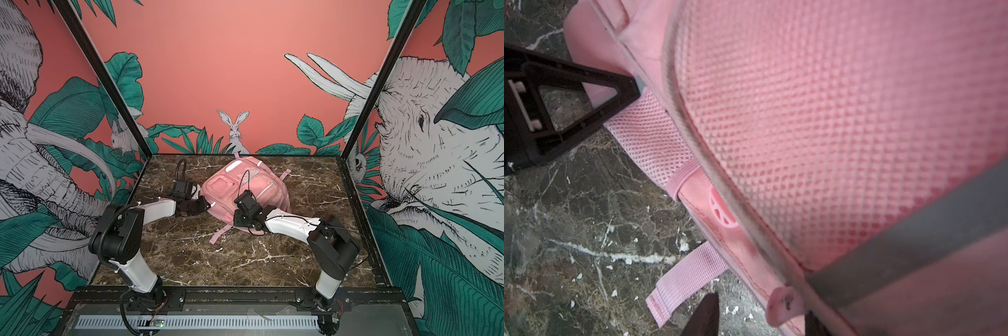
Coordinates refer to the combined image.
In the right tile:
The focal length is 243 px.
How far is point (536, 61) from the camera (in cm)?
14.7
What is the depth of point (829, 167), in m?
0.062
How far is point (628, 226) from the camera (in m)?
0.227
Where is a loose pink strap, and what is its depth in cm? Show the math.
Location: (686, 280)
Endpoints: (670, 269), (692, 294)
Size in the image = sqrt((692 - 670)**2 + (294 - 269)**2) = 33 px
Actual size ~ 2.7 cm
Distance from the camera = focal length * actual size / size in the image = 243 * 2.7 / 33 = 19.9 cm
